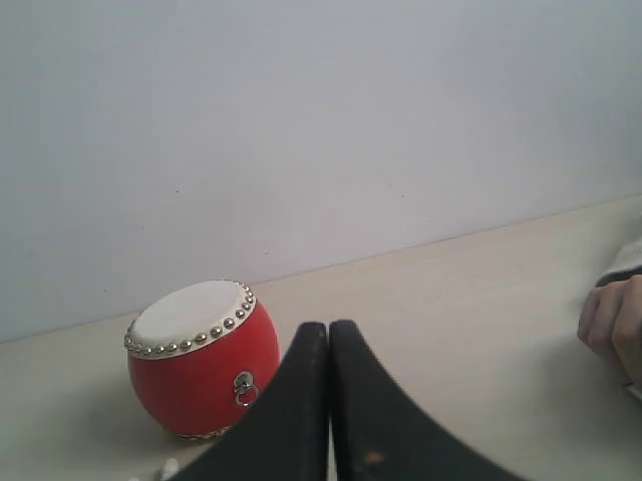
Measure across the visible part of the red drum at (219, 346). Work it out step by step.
Real span ≈ 13.0 cm
Edges: (141, 399), (267, 315)
Apparent span = √((267 - 141)² + (399 - 315)²) = 151 px
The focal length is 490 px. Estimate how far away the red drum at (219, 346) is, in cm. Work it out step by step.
Distance = focal length · real span / apparent span = 490 · 13.0 / 151 = 42.2 cm
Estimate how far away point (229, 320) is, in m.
0.427
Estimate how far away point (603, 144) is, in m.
0.656
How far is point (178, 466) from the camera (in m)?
0.425
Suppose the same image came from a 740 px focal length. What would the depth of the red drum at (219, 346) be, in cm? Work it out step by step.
Distance = focal length · real span / apparent span = 740 · 13.0 / 151 = 63.7 cm
